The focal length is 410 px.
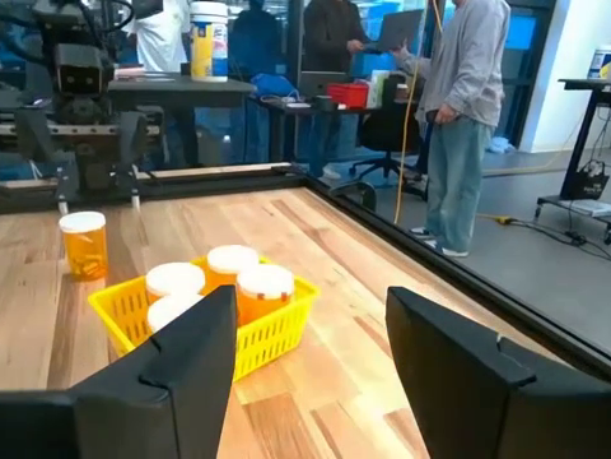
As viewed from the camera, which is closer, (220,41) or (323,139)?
(220,41)

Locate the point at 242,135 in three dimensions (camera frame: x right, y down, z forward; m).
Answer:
(-0.450, -0.665, 2.927)

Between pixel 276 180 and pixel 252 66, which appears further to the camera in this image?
pixel 252 66

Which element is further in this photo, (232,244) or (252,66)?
(252,66)

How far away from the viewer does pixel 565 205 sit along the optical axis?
3156 mm

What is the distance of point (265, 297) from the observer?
0.309m

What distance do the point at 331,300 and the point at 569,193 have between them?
11.471 ft

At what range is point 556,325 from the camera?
0.394 metres

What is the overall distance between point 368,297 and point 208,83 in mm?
947

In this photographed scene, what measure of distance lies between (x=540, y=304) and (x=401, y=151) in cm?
153.6

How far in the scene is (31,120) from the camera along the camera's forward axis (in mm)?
406

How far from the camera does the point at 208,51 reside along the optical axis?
1.149 metres

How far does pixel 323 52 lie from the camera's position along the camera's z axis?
2.821 metres

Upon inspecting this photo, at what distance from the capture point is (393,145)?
10.578 feet

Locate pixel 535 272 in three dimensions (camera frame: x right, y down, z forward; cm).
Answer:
(130.4, 24.4, 243.1)

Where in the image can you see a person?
(458, 115)

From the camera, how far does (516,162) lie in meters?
4.573

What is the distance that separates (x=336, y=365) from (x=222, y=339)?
276 millimetres
